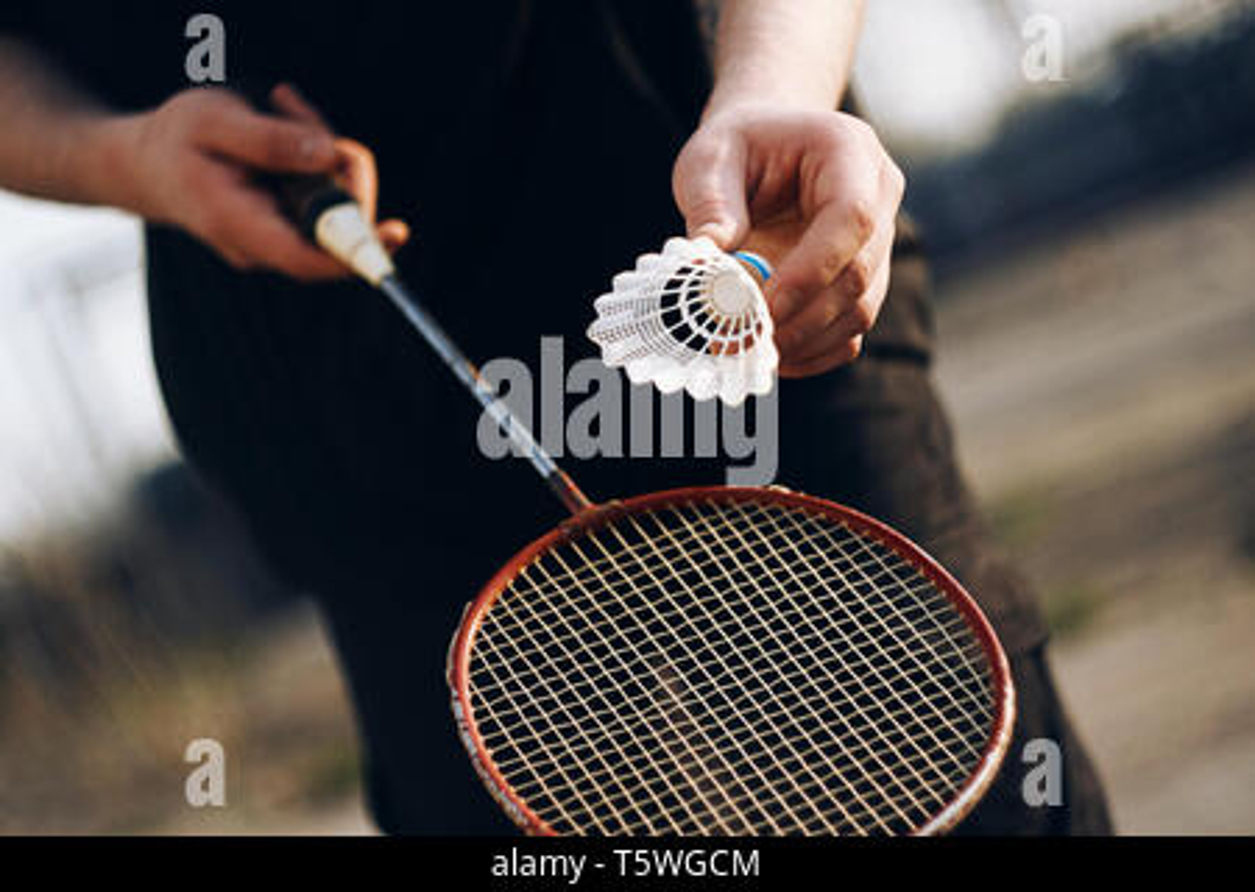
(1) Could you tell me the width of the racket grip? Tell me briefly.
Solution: A grasp on the racket grip requires a jaw opening of about 0.026 m.
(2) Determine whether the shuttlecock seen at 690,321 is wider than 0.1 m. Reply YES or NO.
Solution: NO.
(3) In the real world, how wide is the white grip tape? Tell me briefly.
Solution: Width-wise, the white grip tape comes in at 0.020 m.
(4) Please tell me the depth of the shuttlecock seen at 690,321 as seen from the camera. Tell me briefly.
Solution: The estimated depth of the shuttlecock seen at 690,321 from the camera is 0.746 m.
